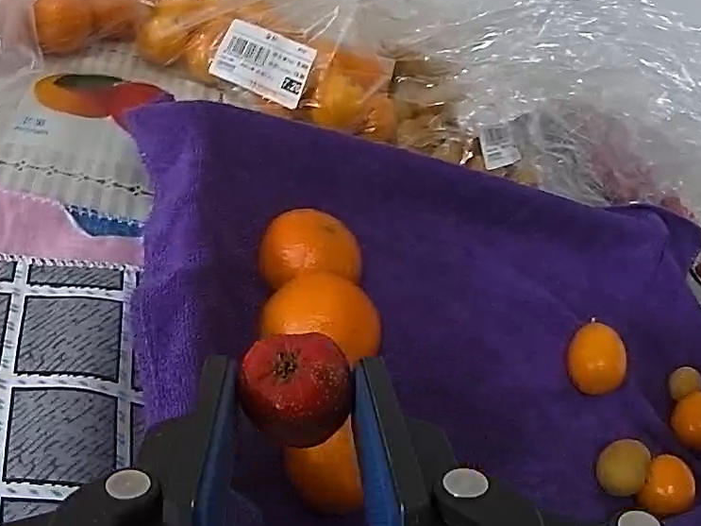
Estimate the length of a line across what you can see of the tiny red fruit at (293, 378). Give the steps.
Real span ≈ 2.3 cm
Opposite edges: (291, 334), (297, 447)
Span in the image = √((297 - 291)² + (447 - 334)²) = 113 px
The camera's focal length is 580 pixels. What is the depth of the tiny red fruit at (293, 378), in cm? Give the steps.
Depth = focal length × real span / span in the image = 580 × 2.3 / 113 = 11.8 cm
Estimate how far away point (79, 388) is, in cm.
17.6
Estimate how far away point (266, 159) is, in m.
0.260
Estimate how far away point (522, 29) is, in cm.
34.0
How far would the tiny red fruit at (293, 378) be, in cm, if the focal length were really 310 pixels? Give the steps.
Depth = focal length × real span / span in the image = 310 × 2.3 / 113 = 6.3 cm
